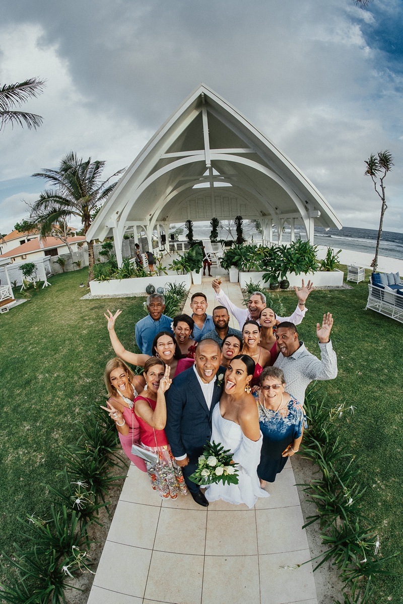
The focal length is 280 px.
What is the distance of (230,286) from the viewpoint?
37.2ft

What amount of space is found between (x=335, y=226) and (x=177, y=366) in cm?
977

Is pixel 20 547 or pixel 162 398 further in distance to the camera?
pixel 20 547

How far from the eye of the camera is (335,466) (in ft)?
10.9

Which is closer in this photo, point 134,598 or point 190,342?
point 134,598

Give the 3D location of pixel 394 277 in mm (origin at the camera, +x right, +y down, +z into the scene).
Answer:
(6303, -797, 9195)

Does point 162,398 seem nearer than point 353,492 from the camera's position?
Yes

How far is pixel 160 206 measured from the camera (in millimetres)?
17250

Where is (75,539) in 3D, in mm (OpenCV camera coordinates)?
(-1259, 2370, 2812)

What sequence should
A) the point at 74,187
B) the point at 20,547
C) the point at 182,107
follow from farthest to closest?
the point at 74,187, the point at 182,107, the point at 20,547

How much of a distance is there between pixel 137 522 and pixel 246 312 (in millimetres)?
2871

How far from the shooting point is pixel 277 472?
2.98 metres

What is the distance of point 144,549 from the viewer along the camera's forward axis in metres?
2.70

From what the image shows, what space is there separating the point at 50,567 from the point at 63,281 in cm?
1570

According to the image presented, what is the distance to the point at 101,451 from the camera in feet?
12.1

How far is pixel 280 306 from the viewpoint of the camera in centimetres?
731

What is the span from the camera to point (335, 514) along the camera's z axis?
2.67m

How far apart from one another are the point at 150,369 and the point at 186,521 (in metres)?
1.72

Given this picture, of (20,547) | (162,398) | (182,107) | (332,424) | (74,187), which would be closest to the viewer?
(162,398)

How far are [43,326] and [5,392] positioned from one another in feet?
11.6

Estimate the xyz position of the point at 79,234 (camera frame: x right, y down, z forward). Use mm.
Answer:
(-19655, -10902, 45344)

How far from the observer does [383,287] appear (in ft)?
25.2

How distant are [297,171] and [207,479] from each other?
9.98 meters
